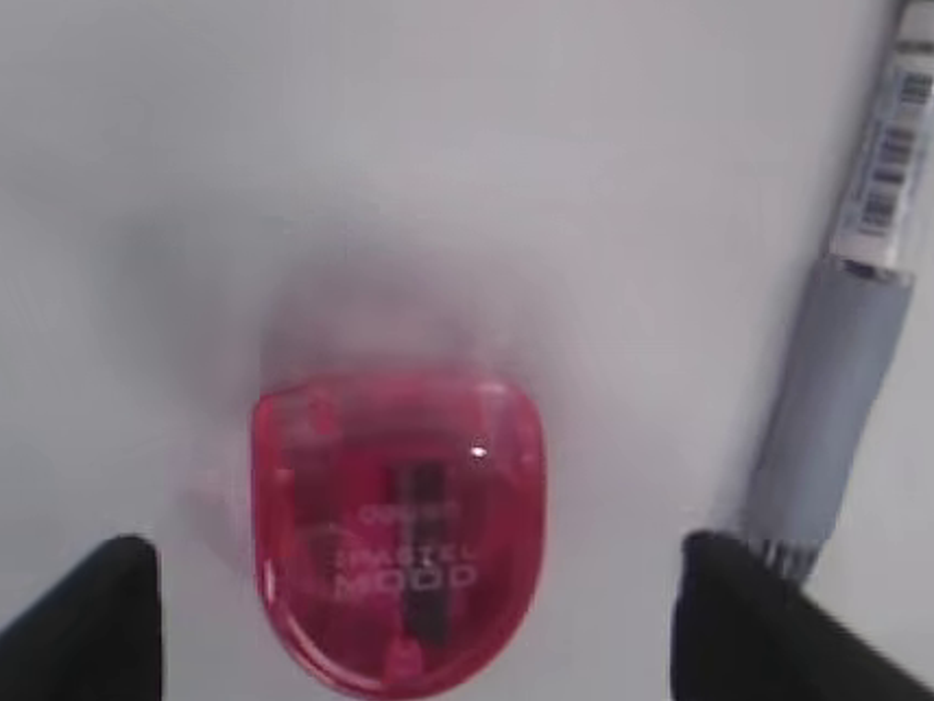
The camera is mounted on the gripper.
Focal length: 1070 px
TCP lateral offset to the pink sharpener at (400,536) = Left by 0.1 in
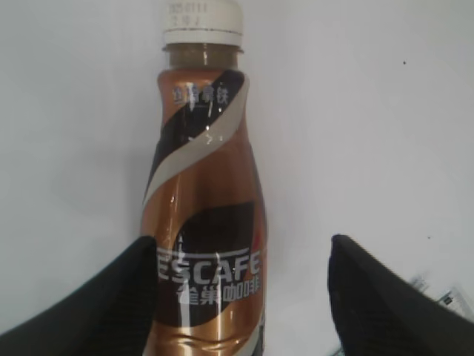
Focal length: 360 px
TCP lateral offset to the coffee at (204,222) = Left by 0.6 in
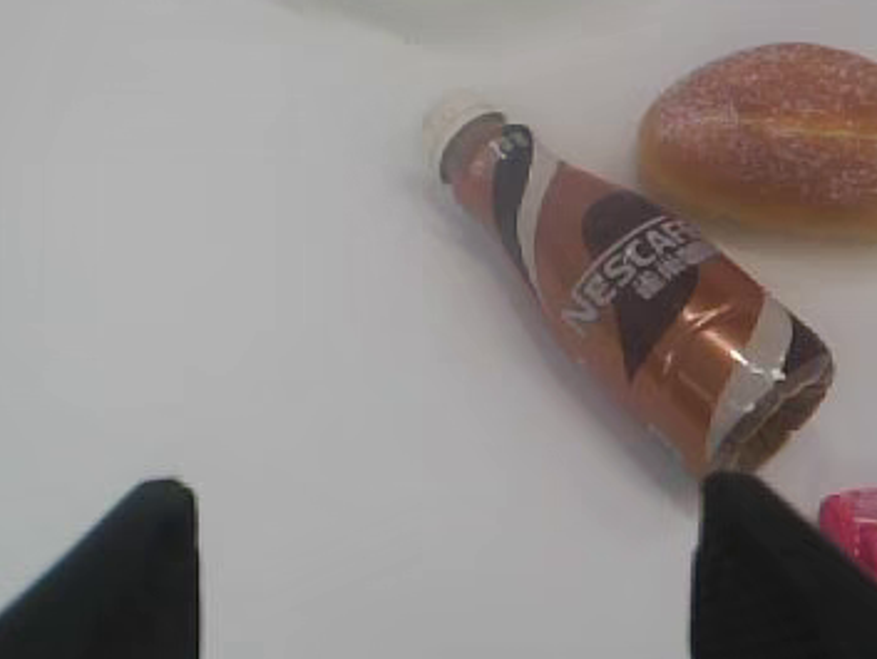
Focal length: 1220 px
TCP lateral offset to the coffee at (632,284) = Right by 2.4 in
